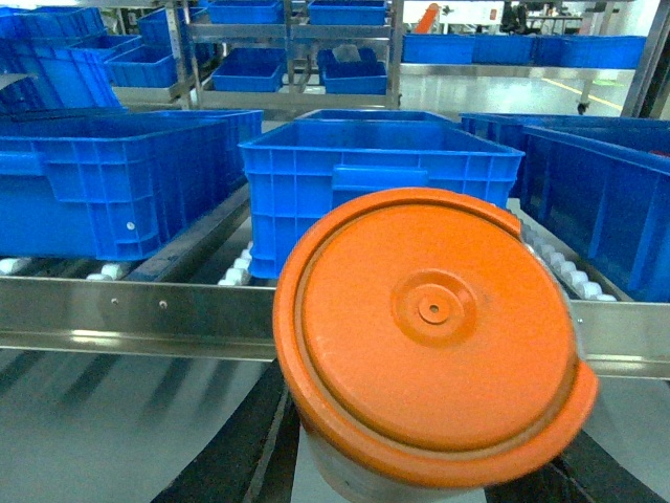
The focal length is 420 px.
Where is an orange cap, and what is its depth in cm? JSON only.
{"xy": [424, 334], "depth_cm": 6.3}
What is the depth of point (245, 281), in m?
0.558
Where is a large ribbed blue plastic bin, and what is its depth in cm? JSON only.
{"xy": [308, 167], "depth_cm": 46.4}
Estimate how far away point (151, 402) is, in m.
0.790
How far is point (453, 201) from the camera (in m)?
0.068
